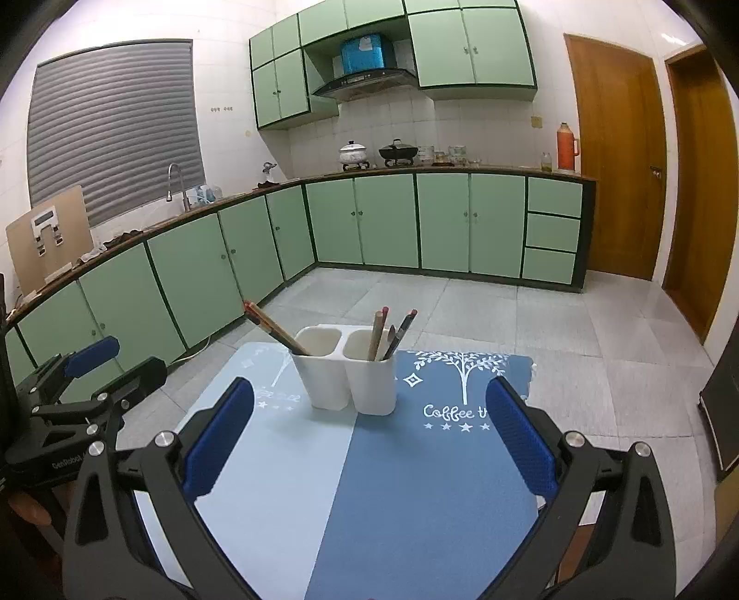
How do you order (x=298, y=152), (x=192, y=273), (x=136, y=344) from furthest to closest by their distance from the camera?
(x=298, y=152) > (x=192, y=273) > (x=136, y=344)

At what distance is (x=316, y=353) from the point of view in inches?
16.83

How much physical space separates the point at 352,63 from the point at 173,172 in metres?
1.590

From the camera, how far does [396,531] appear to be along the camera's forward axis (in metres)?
0.249

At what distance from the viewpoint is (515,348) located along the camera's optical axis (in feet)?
4.053

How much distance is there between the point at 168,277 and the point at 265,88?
74.72 inches

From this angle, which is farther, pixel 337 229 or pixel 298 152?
pixel 298 152

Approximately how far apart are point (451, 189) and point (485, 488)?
1.714 metres

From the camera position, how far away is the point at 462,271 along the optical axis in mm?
1902

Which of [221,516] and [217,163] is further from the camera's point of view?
[217,163]

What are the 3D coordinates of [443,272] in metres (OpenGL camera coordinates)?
(0.520, 0.215, -1.977)

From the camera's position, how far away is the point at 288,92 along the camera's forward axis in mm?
1825

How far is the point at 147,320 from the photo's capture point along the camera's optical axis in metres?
1.151

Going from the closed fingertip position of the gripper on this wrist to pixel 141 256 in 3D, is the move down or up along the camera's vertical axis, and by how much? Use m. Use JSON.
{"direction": "up", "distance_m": 0.267}

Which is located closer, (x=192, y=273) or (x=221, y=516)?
(x=221, y=516)

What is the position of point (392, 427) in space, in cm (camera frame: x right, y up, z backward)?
(3.3, -18.6, -39.3)

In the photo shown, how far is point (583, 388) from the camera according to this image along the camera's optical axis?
925 millimetres

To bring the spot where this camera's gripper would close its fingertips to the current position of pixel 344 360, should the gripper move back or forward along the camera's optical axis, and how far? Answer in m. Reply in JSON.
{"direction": "forward", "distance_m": 0.233}

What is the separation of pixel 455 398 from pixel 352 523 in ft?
0.827

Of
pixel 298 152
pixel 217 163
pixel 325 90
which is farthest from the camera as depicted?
pixel 298 152

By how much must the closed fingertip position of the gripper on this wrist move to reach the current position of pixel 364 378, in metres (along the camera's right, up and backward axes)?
(-0.010, -0.067, -0.245)

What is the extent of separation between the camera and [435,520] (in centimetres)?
25.5

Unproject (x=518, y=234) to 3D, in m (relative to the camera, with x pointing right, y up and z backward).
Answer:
(0.940, 0.429, -1.590)

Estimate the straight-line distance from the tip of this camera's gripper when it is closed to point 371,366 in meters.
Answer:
0.233

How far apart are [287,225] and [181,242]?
903mm

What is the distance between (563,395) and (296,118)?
8.852 ft

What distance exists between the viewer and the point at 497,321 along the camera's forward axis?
4.732ft
